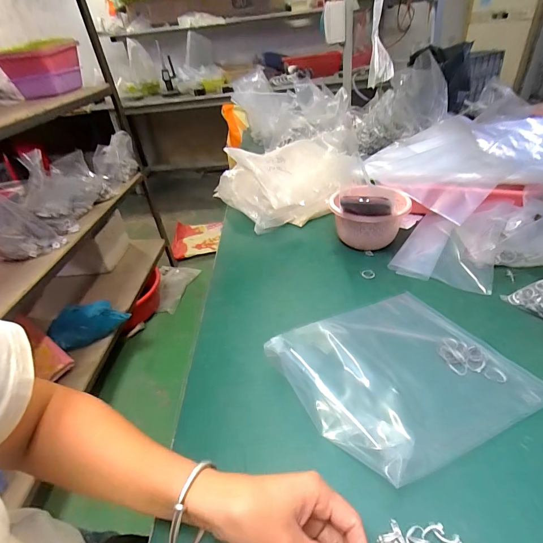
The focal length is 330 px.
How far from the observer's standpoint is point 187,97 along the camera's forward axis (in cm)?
221.5

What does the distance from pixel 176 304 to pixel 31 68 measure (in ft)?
3.472

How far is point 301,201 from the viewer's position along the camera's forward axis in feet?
2.434

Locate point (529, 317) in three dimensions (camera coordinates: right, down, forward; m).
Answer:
(0.369, 0.066, 0.474)

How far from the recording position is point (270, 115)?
123.1 centimetres

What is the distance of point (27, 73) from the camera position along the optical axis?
3.824ft

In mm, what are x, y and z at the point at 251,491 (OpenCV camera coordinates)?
(-14, 159, 240)

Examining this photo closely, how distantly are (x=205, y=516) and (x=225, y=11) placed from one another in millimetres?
2383

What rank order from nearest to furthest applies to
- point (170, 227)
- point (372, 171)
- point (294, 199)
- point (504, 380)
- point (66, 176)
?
point (504, 380)
point (372, 171)
point (294, 199)
point (66, 176)
point (170, 227)

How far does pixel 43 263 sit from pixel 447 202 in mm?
1112

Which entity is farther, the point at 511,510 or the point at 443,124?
the point at 443,124

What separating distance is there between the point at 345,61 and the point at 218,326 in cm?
174.6

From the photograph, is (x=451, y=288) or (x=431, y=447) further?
(x=451, y=288)

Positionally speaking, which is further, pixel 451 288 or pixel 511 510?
pixel 451 288

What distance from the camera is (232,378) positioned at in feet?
1.429

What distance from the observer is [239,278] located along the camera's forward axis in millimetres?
614

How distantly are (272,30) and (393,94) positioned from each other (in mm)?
1419

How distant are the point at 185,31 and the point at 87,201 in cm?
147.7

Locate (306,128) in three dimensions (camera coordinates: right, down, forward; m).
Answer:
(0.115, -0.464, 1.076)

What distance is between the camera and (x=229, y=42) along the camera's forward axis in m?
2.085

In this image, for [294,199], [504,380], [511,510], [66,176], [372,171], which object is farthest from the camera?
[66,176]

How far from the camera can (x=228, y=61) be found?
223.3 cm

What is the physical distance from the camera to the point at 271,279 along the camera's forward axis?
0.604 m
